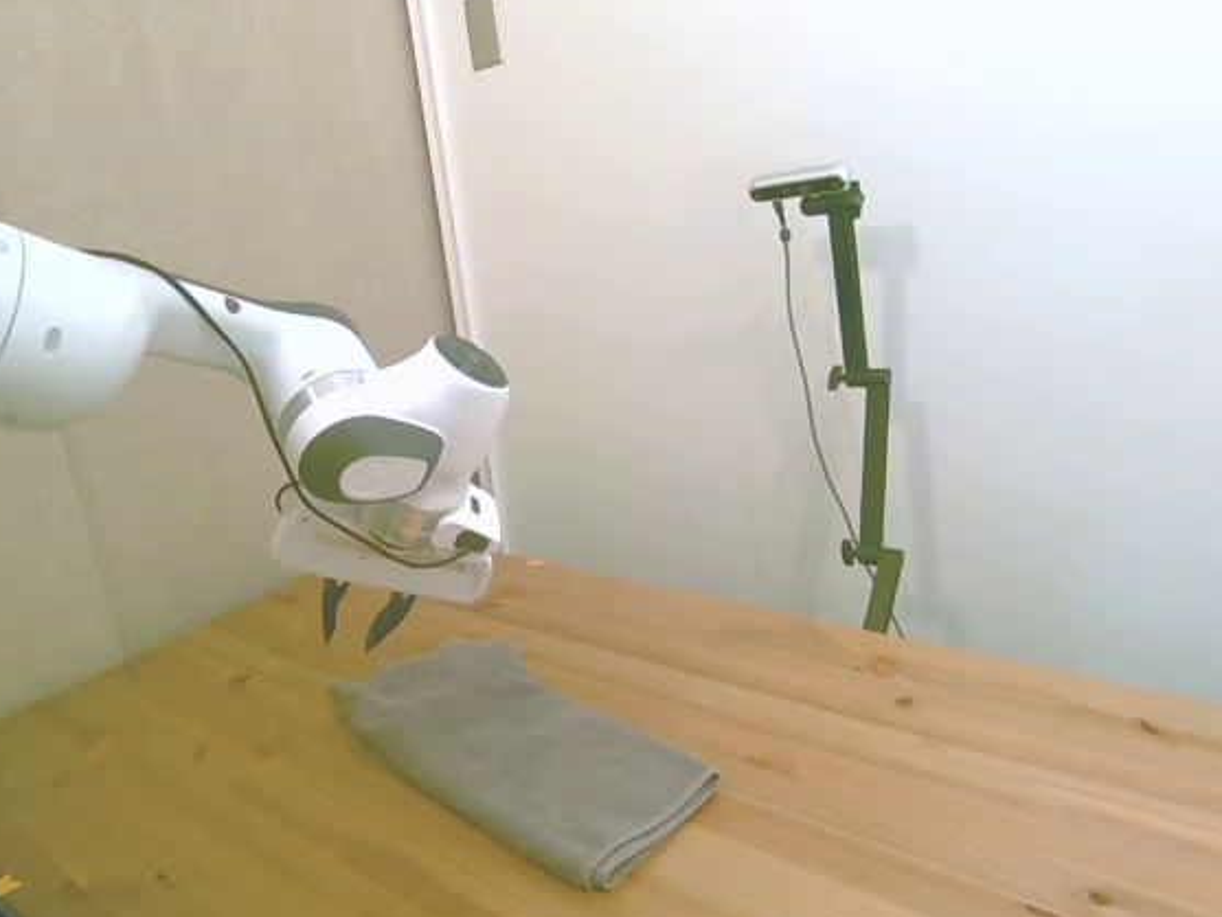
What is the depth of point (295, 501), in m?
0.746
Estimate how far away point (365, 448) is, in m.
0.621
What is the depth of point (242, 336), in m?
0.658
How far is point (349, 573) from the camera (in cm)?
78.3
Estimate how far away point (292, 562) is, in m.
0.767
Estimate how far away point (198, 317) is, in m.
0.621
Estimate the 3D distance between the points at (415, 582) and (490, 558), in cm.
7.6
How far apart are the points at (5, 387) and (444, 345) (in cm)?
30.7
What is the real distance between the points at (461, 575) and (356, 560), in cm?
9.8
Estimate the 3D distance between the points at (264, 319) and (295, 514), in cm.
17.5
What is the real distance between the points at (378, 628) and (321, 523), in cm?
15.0
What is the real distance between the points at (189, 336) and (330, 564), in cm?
24.9
